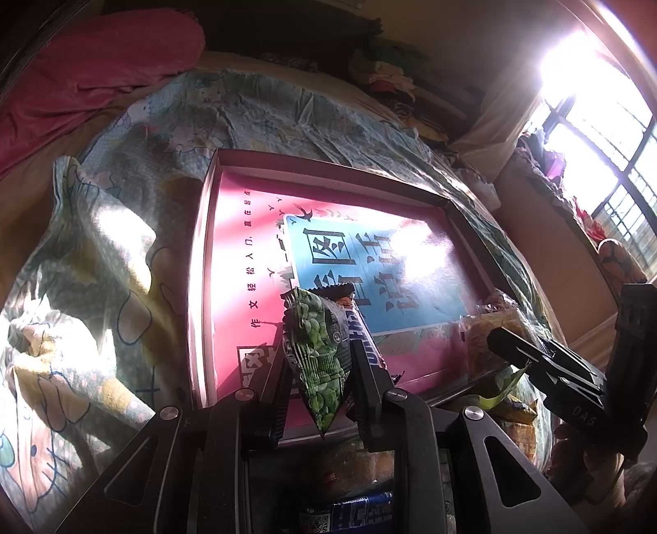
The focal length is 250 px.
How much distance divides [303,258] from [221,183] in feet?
0.32

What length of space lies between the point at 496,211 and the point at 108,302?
5.933ft

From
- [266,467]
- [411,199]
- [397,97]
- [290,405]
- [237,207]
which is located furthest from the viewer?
[397,97]

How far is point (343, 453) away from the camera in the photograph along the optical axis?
8.5 centimetres

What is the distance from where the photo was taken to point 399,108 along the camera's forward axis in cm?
120.6

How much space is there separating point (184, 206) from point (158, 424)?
15.8 cm

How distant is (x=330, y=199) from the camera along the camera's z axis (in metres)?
0.24

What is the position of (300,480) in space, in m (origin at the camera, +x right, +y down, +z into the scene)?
(-0.010, 0.091, 0.089)

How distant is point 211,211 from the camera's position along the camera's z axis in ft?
0.56

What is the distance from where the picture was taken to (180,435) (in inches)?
2.26

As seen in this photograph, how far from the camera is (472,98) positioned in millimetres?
1265

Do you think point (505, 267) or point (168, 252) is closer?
point (168, 252)

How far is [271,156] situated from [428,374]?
0.22 m

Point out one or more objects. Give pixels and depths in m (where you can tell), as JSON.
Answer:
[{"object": "shallow pink box", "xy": [205, 246]}, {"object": "green pea snack packet", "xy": [318, 341], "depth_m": 0.084}]

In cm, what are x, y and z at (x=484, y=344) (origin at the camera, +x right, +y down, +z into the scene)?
(12.3, 4.8, 16.1)

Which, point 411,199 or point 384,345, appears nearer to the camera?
point 384,345

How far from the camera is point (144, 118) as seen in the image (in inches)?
9.43

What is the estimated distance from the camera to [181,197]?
170mm
